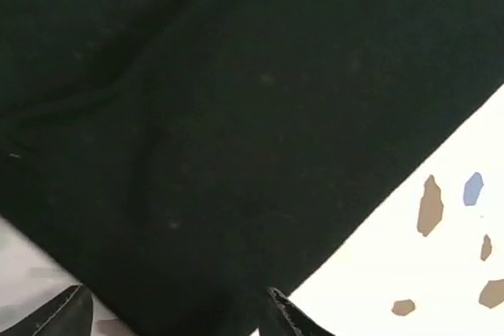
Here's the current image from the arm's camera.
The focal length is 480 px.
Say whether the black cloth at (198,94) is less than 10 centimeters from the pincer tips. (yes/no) yes
